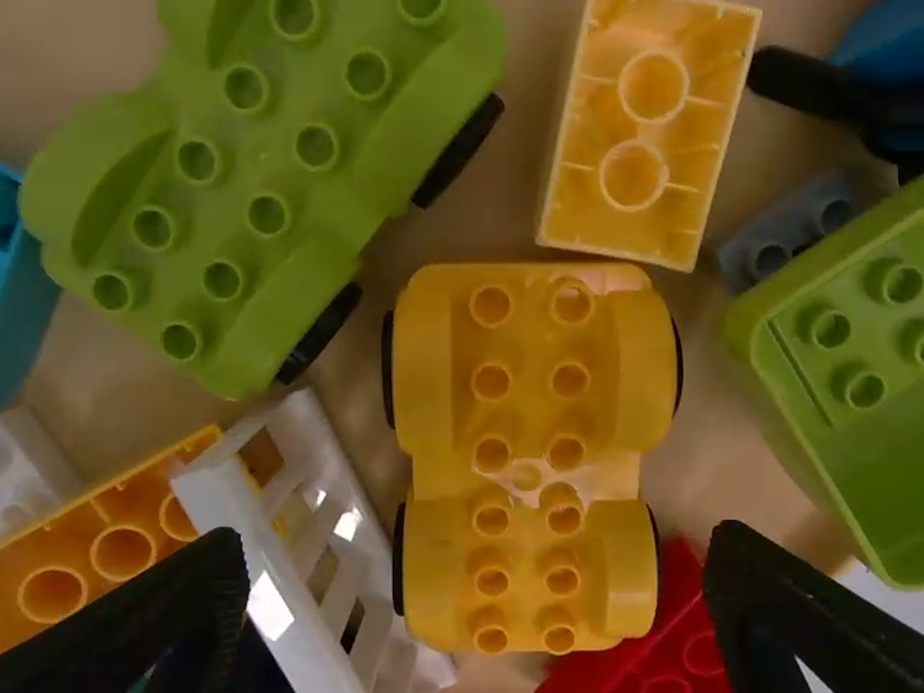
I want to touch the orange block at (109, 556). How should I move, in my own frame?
left: 83 millimeters / down: 24 millimeters / forward: 23 millimeters
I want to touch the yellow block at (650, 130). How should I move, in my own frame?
right: 35 millimeters / up: 63 millimeters / forward: 50 millimeters
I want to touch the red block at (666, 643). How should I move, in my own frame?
right: 47 millimeters / down: 54 millimeters / forward: 23 millimeters
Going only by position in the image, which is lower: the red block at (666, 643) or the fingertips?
the red block at (666, 643)
